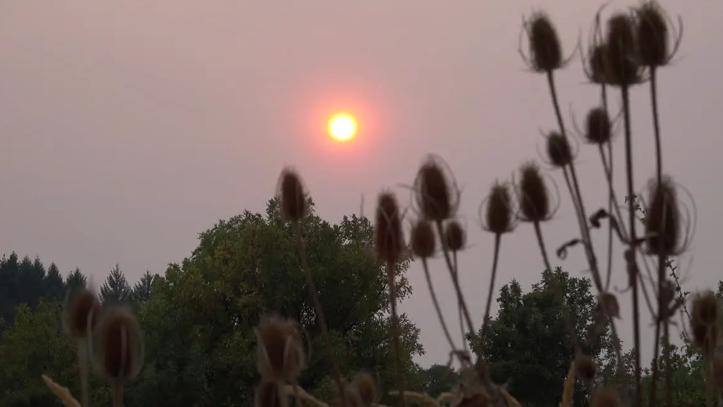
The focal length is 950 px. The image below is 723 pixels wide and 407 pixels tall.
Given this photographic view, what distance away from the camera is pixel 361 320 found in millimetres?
32884

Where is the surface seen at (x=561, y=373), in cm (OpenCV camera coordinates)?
(885, 751, 4195)

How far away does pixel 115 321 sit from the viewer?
1785mm

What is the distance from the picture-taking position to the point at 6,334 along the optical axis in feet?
127

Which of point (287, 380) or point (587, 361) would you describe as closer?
point (287, 380)

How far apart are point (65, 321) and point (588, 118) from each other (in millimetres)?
1581

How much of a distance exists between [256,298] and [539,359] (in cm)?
1634

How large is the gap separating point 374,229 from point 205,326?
32318 mm

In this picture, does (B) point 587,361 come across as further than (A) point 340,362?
No

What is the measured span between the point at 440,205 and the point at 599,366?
3.33ft

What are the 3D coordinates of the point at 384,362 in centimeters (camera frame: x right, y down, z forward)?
(77, 534, 3187)

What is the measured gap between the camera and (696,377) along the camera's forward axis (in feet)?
53.0

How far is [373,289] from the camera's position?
33.3 metres

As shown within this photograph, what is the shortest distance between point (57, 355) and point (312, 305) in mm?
11374

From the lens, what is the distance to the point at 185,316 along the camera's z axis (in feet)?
114

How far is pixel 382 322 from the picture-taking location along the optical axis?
33974 millimetres

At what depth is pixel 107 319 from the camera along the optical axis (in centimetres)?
180

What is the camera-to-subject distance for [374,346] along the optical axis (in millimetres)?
32357

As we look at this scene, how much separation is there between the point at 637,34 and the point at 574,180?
1.44ft

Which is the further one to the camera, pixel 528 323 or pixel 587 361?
pixel 528 323

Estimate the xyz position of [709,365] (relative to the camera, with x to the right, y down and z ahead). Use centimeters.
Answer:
(89, 41, 243)

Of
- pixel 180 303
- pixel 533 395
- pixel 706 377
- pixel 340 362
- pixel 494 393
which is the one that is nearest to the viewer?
pixel 494 393

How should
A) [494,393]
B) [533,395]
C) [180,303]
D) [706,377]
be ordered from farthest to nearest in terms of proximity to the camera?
[533,395]
[180,303]
[706,377]
[494,393]
